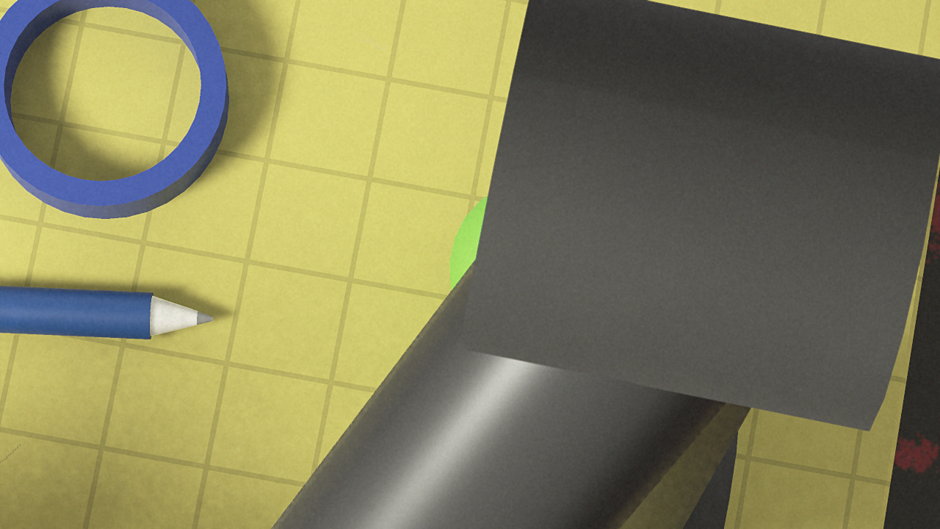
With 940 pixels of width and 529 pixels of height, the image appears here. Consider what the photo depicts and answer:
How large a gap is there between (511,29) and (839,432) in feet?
0.670

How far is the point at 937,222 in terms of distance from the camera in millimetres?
1998

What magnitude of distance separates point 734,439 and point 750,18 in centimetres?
23.2

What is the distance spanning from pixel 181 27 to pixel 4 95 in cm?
7.3

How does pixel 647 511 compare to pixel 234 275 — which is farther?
pixel 234 275

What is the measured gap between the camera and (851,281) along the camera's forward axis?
0.744 m

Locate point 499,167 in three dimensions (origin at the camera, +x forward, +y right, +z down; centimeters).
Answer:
(74.3, 0.6, -2.1)

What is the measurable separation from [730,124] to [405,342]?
24.02 inches

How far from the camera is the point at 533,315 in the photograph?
758 millimetres

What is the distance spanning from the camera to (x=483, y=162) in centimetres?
136.2

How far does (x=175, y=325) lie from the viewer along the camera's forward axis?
1.335 meters

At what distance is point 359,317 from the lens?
1349 millimetres

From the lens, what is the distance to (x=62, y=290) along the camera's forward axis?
1334 mm

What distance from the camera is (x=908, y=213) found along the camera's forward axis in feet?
2.437

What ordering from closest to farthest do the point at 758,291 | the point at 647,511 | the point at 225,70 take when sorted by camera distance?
the point at 758,291 < the point at 647,511 < the point at 225,70

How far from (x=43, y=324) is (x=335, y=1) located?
0.570 ft

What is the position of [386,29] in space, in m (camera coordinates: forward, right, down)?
(1.372, -0.033, -0.093)

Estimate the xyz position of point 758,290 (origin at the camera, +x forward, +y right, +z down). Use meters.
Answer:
(0.746, 0.062, 0.006)

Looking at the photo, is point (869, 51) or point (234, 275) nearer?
point (869, 51)

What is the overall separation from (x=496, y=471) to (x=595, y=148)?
92mm

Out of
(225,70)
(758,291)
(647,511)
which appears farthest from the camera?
(225,70)

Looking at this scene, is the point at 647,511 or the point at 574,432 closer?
the point at 574,432

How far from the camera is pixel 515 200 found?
0.745 metres
